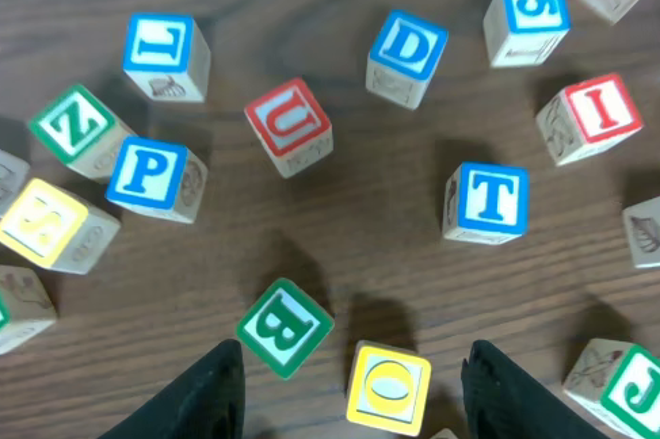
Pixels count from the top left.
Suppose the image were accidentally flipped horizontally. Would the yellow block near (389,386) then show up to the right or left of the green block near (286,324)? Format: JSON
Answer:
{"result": "left"}
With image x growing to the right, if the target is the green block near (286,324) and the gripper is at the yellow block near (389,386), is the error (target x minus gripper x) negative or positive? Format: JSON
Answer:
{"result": "negative"}
